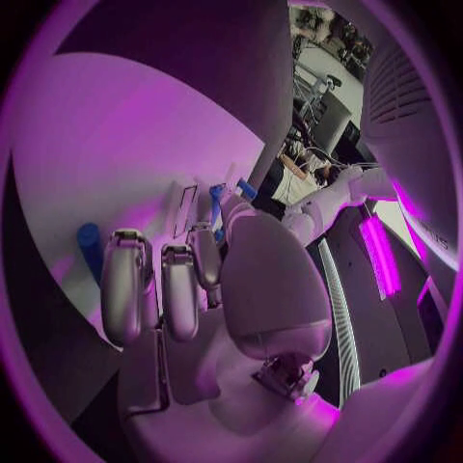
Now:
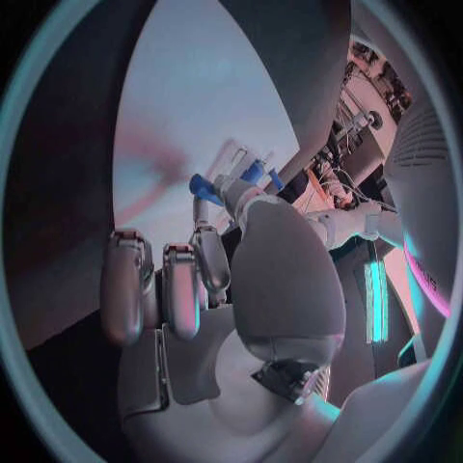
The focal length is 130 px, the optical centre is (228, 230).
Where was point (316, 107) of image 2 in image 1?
[271, 94]
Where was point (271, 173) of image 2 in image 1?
[239, 184]
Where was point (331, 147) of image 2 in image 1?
[297, 125]
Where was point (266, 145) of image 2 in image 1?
[224, 161]
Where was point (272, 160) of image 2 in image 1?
[235, 172]
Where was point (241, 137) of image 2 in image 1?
[187, 172]
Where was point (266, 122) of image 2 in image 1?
[213, 139]
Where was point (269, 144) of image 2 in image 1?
[227, 158]
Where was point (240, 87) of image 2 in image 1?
[158, 121]
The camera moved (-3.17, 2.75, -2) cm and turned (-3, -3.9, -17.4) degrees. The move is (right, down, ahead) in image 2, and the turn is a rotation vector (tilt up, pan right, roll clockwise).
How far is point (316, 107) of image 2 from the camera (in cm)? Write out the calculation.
Match in image 1: (271, 94)
Lens distortion: too large to triangulate
Depth ≈ 17.8 cm
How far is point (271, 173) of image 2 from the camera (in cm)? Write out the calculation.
Match in image 1: (239, 184)
Lens distortion: too large to triangulate
Depth ≈ 27.7 cm
